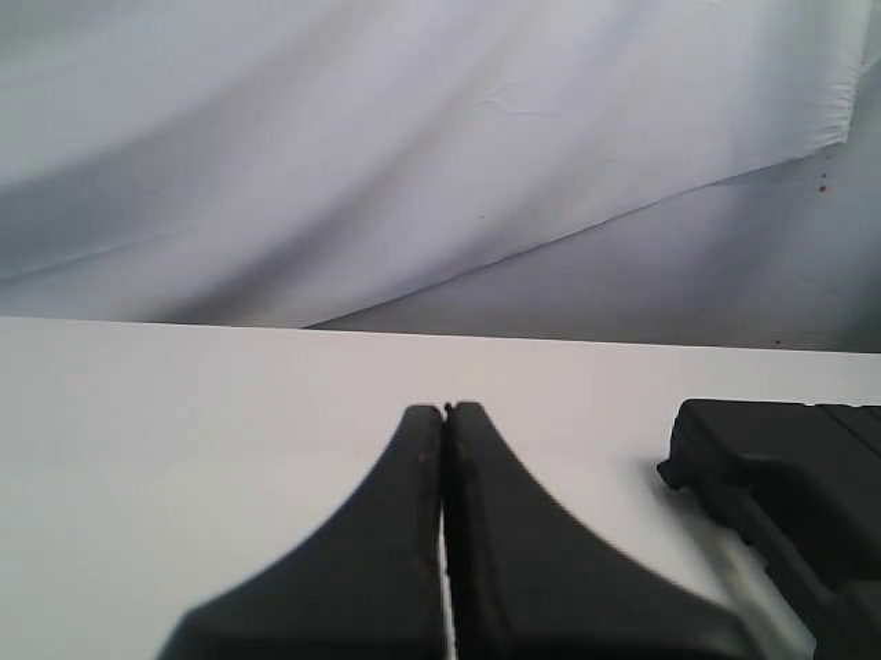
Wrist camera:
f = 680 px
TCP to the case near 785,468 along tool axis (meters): 0.272
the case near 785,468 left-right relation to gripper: right
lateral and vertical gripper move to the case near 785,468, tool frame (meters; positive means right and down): (0.221, 0.183)
